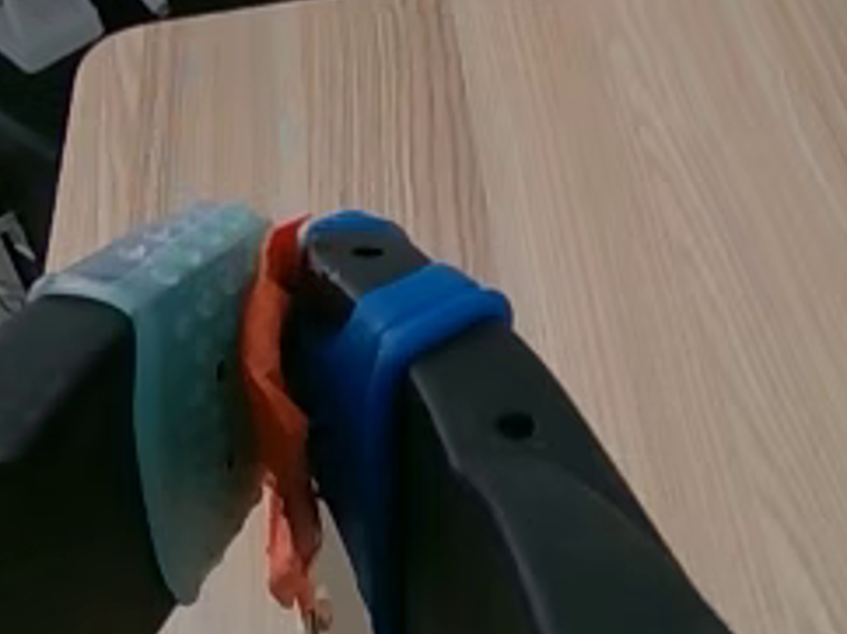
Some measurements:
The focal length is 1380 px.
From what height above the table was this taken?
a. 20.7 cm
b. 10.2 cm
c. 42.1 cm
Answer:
c
